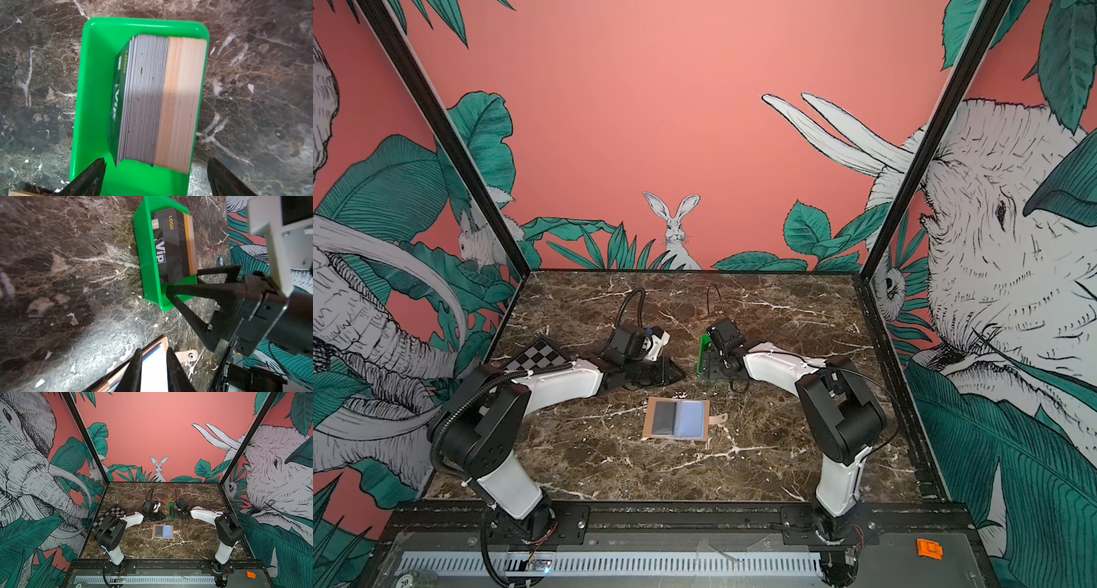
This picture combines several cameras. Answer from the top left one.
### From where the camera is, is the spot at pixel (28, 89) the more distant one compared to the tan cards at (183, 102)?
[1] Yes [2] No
1

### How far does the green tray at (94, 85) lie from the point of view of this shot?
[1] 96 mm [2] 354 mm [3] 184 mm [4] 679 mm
1

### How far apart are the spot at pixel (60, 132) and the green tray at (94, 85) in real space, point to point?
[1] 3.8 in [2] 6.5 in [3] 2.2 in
1

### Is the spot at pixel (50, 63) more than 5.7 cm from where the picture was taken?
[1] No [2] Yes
2

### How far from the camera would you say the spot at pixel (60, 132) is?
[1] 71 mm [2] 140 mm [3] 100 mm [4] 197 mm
2

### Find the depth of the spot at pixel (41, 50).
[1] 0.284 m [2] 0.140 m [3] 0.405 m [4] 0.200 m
2

